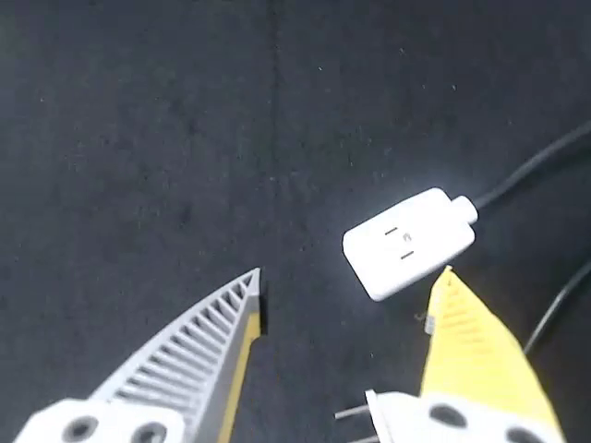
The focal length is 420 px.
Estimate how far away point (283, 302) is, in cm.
20.4
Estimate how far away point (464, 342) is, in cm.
8.0
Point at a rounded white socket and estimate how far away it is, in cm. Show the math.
Pixel: (406, 242)
Endpoints: (355, 271), (473, 204)
Apparent span = √((473 − 355)² + (271 − 204)²) = 136 px
Actual span ≈ 5.8 cm
Distance from the camera = focal length × actual span / apparent span = 420 × 5.8 / 136 = 17.9 cm
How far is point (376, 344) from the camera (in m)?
0.19
